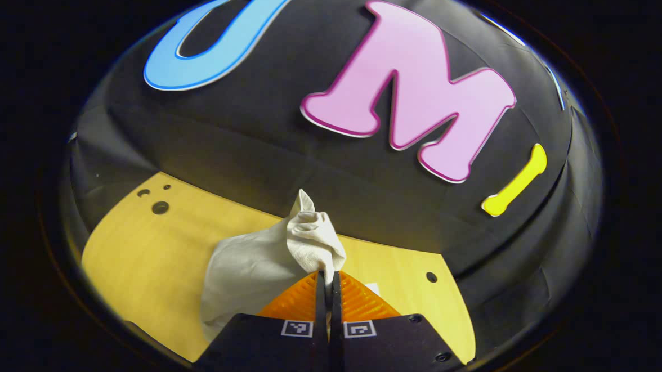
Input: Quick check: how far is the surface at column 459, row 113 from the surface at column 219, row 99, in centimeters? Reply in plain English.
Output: From the surface at column 459, row 113 to the surface at column 219, row 99 it is 40.2 centimeters.
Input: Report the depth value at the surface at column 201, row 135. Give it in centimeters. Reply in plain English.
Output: The surface at column 201, row 135 lies at roughly 27.1 centimeters from the camera.
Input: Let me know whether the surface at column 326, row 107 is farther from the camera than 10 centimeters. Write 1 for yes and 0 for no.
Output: 1
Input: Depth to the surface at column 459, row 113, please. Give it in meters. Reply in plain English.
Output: In camera coordinates, the surface at column 459, row 113 has a depth of 0.226 meters.
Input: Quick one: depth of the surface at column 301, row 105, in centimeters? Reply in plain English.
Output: The surface at column 301, row 105 is at a depth of 24.1 centimeters.
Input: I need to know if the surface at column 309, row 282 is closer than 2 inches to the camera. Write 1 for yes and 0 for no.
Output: 0
